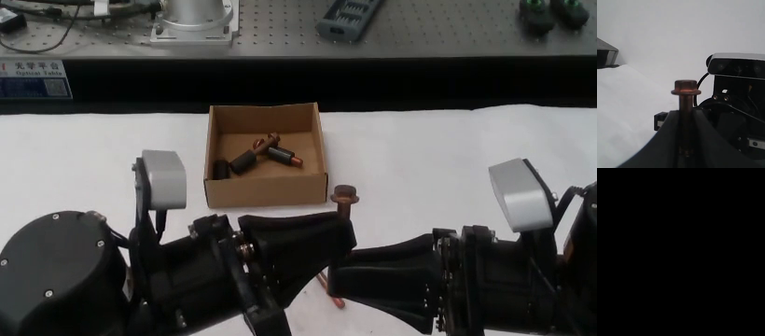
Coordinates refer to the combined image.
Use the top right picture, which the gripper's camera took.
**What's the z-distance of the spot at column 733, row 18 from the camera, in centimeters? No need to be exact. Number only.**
64

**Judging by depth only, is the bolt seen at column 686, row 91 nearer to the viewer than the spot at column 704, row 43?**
yes

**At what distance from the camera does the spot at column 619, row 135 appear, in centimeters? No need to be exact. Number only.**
40

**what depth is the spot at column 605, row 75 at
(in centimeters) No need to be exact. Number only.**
64

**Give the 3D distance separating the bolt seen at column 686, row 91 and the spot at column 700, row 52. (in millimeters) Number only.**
615

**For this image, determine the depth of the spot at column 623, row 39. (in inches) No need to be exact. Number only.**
31

